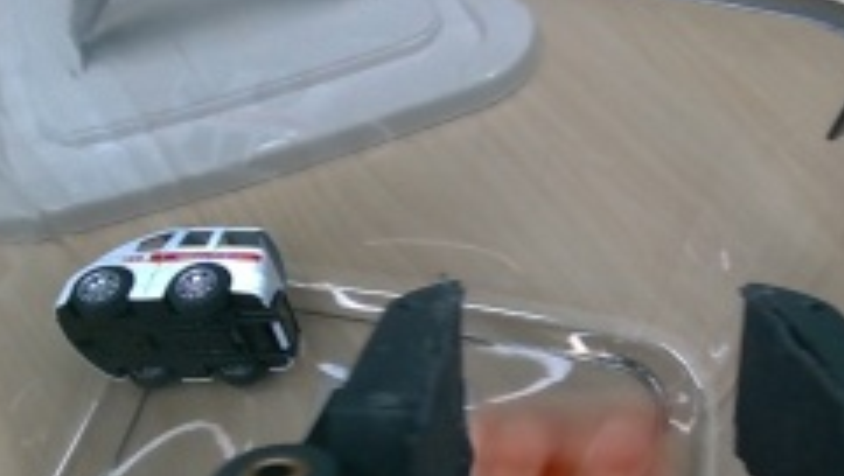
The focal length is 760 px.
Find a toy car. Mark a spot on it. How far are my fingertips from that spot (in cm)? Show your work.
Where the fingertips would meet: pixel (598, 338), depth ≈ 11.2 cm
Toy car: pixel (169, 313), depth ≈ 21.3 cm
Ahead = object depth − fingertip depth = 21.3 − 11.2 = 10.1 cm
Right of the fingertips ≈ -11.2 cm
Down from the fingertips ≈ -0.1 cm
Total distance = √(ahead² + right² + down²) = √(10.1² + (-11.2)² + (-0.1)²) = 15.1 cm
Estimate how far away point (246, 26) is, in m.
0.326
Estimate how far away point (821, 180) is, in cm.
17.3
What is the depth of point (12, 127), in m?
0.292
